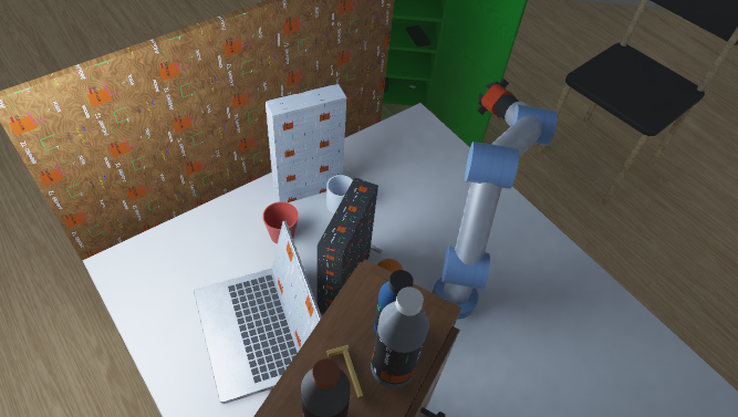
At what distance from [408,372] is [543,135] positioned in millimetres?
855

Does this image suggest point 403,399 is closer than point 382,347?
No

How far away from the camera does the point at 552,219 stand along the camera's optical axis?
2632 mm

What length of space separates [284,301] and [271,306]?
3.6 cm

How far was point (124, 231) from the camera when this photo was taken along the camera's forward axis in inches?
69.89

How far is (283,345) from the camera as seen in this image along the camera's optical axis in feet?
4.425

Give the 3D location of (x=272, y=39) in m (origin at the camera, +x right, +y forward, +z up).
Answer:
(-0.266, 1.628, 0.467)

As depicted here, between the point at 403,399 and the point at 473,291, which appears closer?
the point at 403,399

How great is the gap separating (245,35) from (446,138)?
671mm

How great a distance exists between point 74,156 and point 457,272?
1.005 metres

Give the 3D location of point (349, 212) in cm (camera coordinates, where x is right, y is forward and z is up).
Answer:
(-4.3, 125.9, -1.0)

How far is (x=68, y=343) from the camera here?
2.109 meters

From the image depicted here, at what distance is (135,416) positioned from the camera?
6.444 ft

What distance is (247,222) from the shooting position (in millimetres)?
1576

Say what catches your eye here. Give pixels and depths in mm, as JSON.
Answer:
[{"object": "hex key", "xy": [350, 367], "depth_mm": 794}, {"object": "laptop", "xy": [257, 323], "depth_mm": 1379}, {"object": "cup", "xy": [278, 216], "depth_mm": 1548}, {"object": "box", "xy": [305, 141], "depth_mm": 1472}]

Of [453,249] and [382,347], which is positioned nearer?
[382,347]

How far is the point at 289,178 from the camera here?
1553 mm

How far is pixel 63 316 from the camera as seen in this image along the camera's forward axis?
217.3 cm
